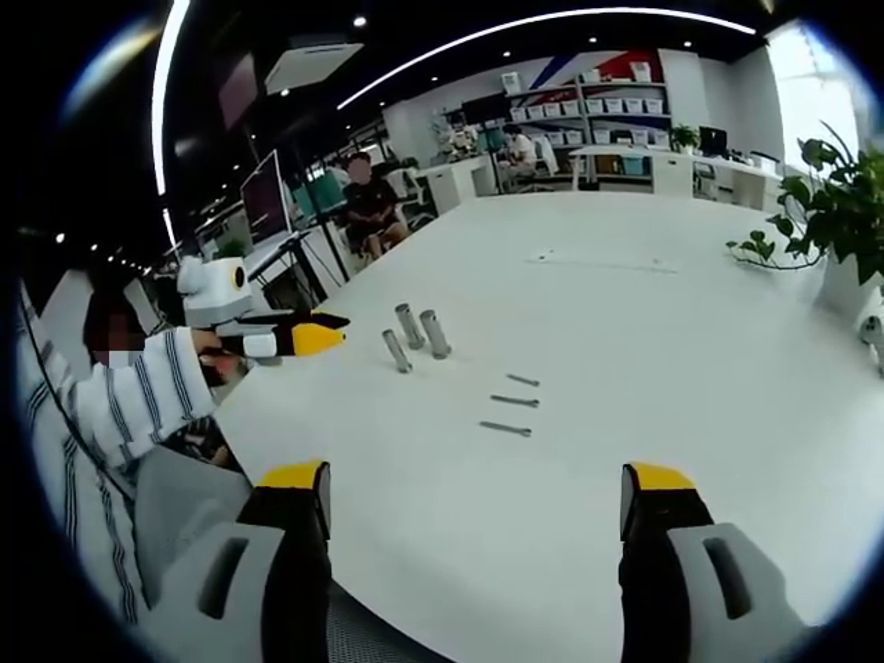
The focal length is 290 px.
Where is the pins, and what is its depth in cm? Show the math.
Pixel: (435, 333)
Opposite edges: (426, 309), (444, 359)
Span in pixels = √((444 − 426)² + (359 − 309)²) = 53 px
True span ≈ 7.0 cm
Distance from the camera = focal length × true span / span in pixels = 290 × 7.0 / 53 = 38.3 cm
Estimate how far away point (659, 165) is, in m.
1.792
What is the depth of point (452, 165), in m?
3.064
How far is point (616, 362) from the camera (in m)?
0.295
